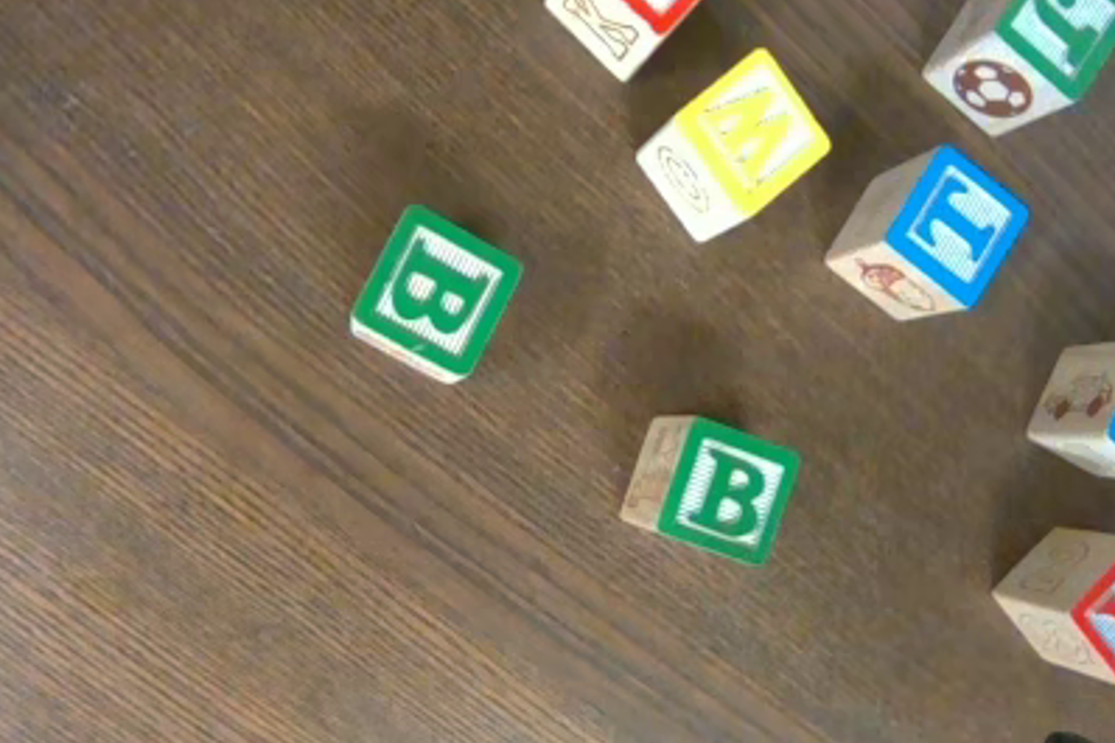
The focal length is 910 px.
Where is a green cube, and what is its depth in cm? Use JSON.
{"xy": [441, 287], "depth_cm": 20.7}
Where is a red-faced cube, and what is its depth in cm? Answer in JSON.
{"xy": [1099, 609], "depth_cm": 24.2}
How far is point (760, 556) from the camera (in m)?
0.225
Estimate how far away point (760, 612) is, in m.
0.258
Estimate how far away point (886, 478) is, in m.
0.262
